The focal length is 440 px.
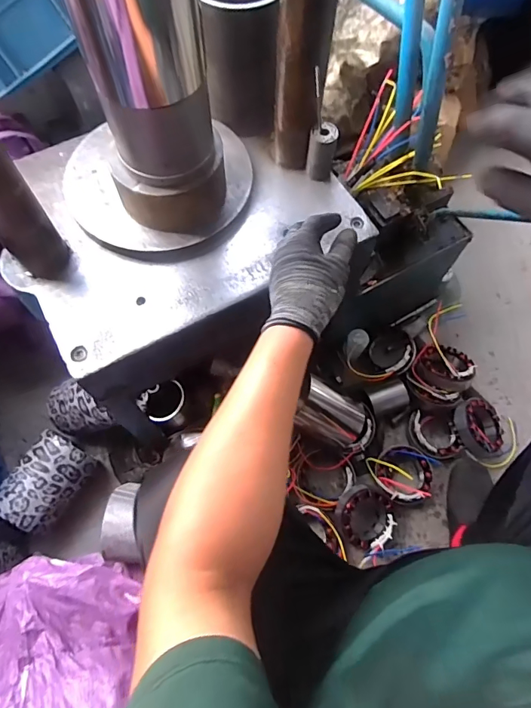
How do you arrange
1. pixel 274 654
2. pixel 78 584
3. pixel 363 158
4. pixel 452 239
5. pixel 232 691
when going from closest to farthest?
pixel 232 691
pixel 274 654
pixel 78 584
pixel 363 158
pixel 452 239

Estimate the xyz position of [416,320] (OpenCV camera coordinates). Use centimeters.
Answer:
(36.1, -8.0, 104.7)

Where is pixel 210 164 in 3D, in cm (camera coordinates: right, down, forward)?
(-6.9, -23.8, 55.2)

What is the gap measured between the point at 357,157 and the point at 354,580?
25.77 inches

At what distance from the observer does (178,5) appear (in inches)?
15.69

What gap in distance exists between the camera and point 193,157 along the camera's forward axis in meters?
0.54

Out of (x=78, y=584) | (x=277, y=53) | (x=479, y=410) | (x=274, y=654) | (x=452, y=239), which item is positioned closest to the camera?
(x=274, y=654)

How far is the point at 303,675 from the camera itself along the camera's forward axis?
1.381 ft

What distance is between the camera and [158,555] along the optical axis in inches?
14.21

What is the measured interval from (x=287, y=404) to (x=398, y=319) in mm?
680

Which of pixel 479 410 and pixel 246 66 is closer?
pixel 246 66

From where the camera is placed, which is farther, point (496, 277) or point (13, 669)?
point (496, 277)

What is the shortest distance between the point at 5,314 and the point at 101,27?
61.0 centimetres

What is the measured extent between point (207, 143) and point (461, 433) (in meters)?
0.73

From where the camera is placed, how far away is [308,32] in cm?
49.9

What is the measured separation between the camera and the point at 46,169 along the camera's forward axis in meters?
0.66

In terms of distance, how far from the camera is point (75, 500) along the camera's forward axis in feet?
2.89

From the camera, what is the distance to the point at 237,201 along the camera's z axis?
0.62 m

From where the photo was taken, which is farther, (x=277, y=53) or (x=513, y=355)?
(x=513, y=355)

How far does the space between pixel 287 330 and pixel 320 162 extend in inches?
12.58

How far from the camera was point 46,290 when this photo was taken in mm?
583

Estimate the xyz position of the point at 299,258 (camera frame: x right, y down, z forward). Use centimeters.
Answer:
(3.5, -10.1, 46.3)

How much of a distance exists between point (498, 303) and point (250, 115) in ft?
2.52
